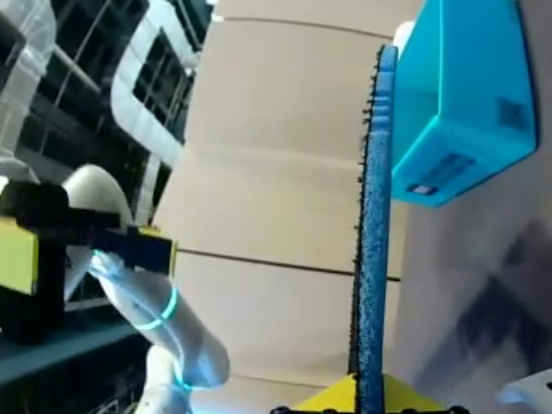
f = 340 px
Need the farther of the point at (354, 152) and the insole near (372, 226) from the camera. the point at (354, 152)
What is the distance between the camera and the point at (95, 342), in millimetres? about 4920 mm
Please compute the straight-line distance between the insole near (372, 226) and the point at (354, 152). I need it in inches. about 70.8 in
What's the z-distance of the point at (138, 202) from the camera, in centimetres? about 605.1 cm
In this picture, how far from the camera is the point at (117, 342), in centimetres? about 559.4 cm
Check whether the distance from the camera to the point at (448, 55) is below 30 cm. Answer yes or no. no
